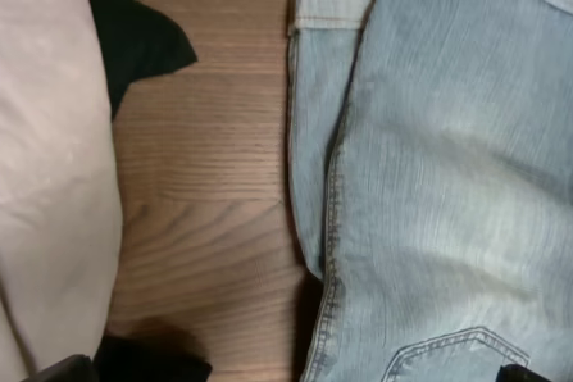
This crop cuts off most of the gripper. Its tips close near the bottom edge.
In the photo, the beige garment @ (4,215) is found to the left of the gripper.
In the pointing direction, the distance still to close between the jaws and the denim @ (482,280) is 7.6 inches.
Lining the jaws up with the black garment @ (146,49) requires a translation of 3.9 inches to the left and 2.4 inches up.
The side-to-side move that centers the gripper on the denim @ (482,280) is 5.5 inches to the right.
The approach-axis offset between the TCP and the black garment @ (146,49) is 8.9 inches.
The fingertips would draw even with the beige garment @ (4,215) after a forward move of 5.8 inches.
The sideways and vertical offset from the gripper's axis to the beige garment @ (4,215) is 6.7 inches to the left and 1.0 inches down.
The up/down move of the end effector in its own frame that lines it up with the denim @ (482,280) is 3.8 inches down.
